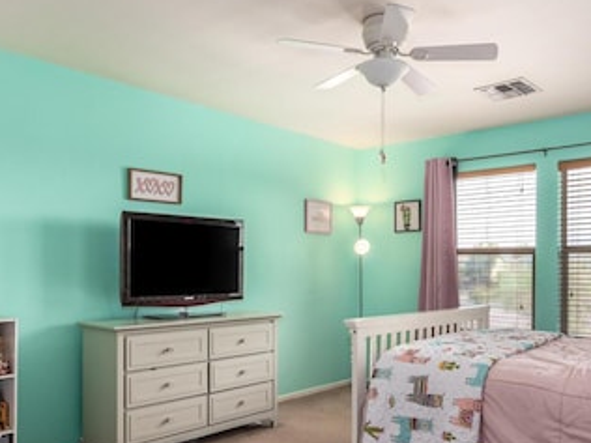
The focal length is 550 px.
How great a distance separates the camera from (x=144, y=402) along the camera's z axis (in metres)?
3.41

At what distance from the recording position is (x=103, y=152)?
3.85 m

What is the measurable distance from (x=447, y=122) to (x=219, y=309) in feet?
8.04

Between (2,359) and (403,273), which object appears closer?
(2,359)

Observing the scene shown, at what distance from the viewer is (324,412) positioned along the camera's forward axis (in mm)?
4434

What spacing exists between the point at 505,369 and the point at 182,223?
2.42 m

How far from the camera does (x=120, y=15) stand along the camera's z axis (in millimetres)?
2904

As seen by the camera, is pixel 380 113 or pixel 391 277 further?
pixel 391 277

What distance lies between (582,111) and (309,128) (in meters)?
2.26

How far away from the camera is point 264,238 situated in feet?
15.8

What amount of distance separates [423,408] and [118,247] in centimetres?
237

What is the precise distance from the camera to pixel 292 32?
299 centimetres

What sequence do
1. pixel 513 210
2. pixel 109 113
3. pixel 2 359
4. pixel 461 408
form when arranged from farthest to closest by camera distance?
pixel 513 210
pixel 109 113
pixel 2 359
pixel 461 408

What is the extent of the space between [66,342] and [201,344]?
82 cm

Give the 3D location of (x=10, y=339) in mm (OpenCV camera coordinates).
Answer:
(-1576, 669, 3247)

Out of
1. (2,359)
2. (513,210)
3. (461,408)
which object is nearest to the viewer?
(461,408)

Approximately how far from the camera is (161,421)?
3.49 metres

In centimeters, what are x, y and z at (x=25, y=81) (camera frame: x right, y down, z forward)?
(-157, -82, 351)

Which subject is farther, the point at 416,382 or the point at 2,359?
the point at 2,359

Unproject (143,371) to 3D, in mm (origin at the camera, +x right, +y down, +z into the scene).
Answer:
(-907, 915, 3417)

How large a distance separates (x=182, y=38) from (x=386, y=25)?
1.19 m

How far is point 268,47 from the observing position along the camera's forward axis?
3.21 meters

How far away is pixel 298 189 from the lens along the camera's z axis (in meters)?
5.13
